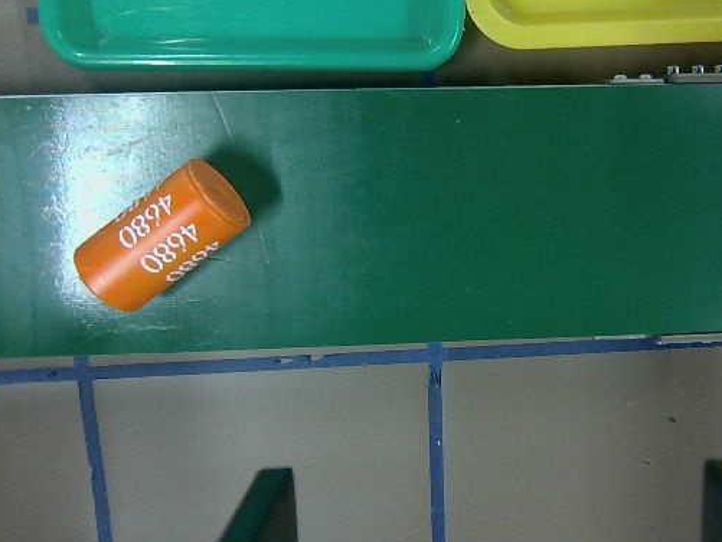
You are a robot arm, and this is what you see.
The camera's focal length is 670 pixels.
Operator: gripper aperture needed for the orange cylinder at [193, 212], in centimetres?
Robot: 4.5
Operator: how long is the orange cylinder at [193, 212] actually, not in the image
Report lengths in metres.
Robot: 0.092
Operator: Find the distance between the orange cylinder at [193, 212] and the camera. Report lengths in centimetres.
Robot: 35.0
